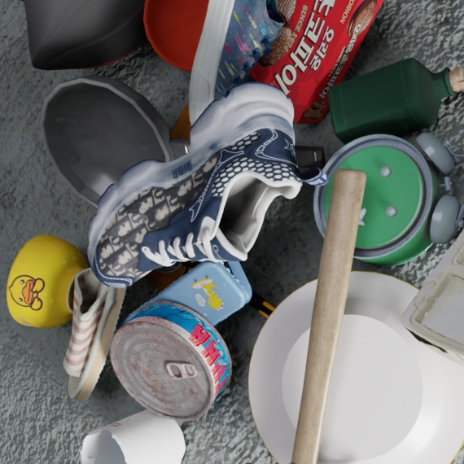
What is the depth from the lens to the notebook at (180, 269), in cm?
89.3
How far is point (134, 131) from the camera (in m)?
0.819
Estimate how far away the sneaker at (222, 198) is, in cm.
72.3
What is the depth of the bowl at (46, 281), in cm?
92.8
